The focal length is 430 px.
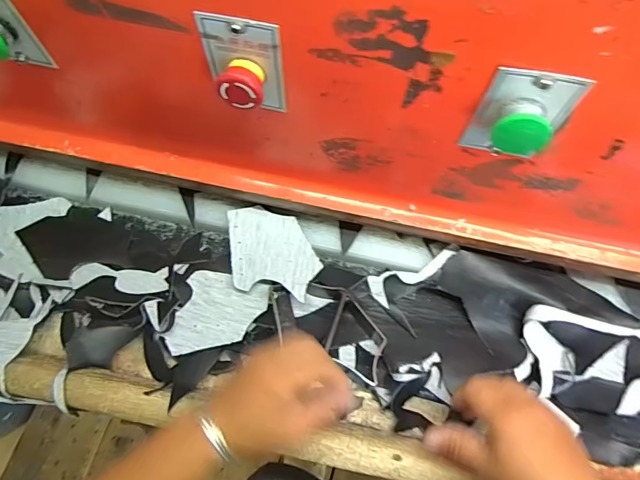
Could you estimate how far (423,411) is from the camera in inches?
18.27

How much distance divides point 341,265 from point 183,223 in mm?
217

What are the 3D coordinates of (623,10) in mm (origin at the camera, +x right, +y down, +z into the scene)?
(166, -126, 234)

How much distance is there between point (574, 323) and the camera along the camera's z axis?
0.47 m

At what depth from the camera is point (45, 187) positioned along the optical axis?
1.813 feet

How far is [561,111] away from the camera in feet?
1.00

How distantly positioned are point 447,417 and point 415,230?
0.676 ft

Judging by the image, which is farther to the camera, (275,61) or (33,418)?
(33,418)

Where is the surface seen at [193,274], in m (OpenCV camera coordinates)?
(-0.155, 0.042, 0.524)

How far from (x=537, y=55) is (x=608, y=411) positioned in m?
0.40

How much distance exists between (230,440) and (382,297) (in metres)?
0.25

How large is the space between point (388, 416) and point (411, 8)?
39.2 cm

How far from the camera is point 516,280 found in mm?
500

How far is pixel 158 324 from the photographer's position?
1.547 feet

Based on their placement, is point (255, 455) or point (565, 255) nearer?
point (255, 455)

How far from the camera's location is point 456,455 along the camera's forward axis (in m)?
0.37

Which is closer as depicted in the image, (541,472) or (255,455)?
(541,472)

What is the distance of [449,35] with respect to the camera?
272mm

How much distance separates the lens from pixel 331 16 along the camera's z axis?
0.28 meters

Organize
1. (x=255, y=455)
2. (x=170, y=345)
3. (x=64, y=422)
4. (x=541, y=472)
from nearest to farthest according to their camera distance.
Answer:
(x=541, y=472), (x=255, y=455), (x=170, y=345), (x=64, y=422)

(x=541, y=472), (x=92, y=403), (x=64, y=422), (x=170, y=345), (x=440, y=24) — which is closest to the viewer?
(x=440, y=24)

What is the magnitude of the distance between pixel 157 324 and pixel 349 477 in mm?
955

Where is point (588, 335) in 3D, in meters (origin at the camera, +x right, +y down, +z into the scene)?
(0.293, 0.104, 0.468)
